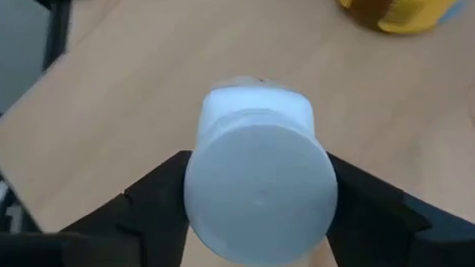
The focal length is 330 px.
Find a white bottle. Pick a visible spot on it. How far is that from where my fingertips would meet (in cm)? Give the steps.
Where the fingertips would meet: at (257, 162), depth ~ 10.9 cm
White bottle: at (260, 182), depth ~ 8.0 cm
Ahead = object depth - fingertip depth = 8.0 - 10.9 = -2.9 cm
Right of the fingertips ~ -0.2 cm
Down from the fingertips ~ 0.0 cm
Straight-line distance = sqrt(ahead**2 + right**2 + down**2) = sqrt((-2.9)**2 + (-0.2)**2 + 0.0**2) = 2.9 cm
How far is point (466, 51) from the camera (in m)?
0.183
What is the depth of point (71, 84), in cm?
22.2
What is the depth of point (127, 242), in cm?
5.3
